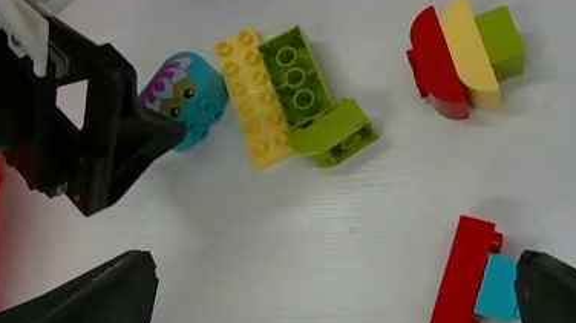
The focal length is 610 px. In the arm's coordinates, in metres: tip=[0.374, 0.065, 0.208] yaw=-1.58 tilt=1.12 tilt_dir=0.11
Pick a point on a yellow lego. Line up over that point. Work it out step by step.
Yellow lego: pixel (242, 68)
Going straight down, the gripper lands at: (431, 303)
Error right in the image ≈ -0.115 m
Error up in the image ≈ 0.155 m
Image right, in the arm's axes = (cos(yaw), sin(yaw)) = (cos(-1.58), sin(-1.58)) = (-0.009, -1.000)
Image up, in the arm's axes = (-sin(yaw), cos(yaw)) = (1.000, -0.009)
Move = error right · image right + error up · image up = -0.115 · (-0.009, -1.000) + 0.155 · (1.000, -0.009) = (0.156, 0.114) m
Goal = tip + move = (0.374, 0.065) + (0.156, 0.114) = (0.530, 0.179) m
Length of the move = √(0.156² + 0.114²) = 0.193 m
Lined up before the move (within 0.02 m)? 0.193 ≥ 0.02, so no
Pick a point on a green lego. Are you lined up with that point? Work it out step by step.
Green lego: pixel (498, 32)
Going straight down, the gripper lands at: (431, 303)
Error right in the image ≈ 0.048 m
Error up in the image ≈ 0.145 m
Image right, in the arm's axes = (cos(yaw), sin(yaw)) = (cos(-1.58), sin(-1.58)) = (-0.009, -1.000)
Image up, in the arm's axes = (-sin(yaw), cos(yaw)) = (1.000, -0.009)
Move = error right · image right + error up · image up = 0.048 · (-0.009, -1.000) + 0.145 · (1.000, -0.009) = (0.145, -0.049) m
Goal = tip + move = (0.374, 0.065) + (0.145, -0.049) = (0.519, 0.016) m
Length of the move = √(0.145² + (-0.049)²) = 0.153 m
Lined up (within 0.02 m)? 0.153 ≥ 0.02, so no
